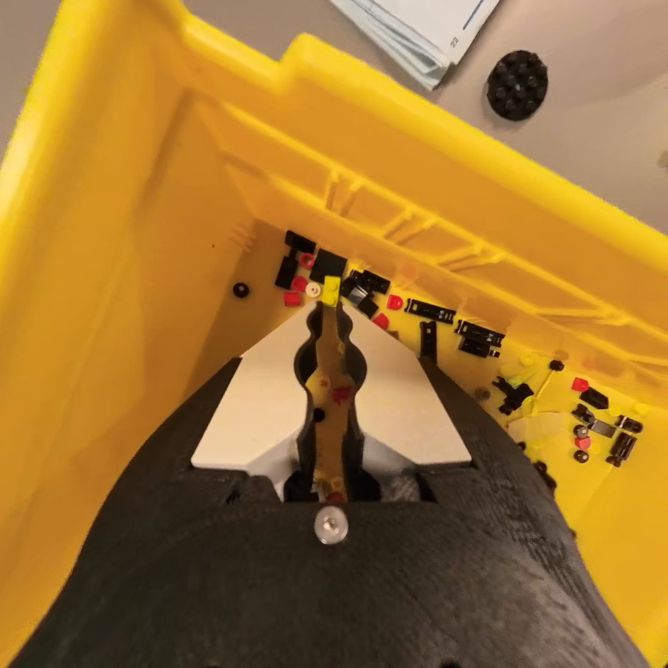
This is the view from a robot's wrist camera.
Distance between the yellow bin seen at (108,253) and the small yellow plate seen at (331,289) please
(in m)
Roughly 0.095m in a straight line.

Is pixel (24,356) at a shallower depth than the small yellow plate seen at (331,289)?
yes

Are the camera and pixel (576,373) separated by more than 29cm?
no

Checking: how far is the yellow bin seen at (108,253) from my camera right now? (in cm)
Looks like 7.3cm.

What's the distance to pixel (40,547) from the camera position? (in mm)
Roughly 95mm.

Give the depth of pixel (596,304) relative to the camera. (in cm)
Depth: 8.4cm.

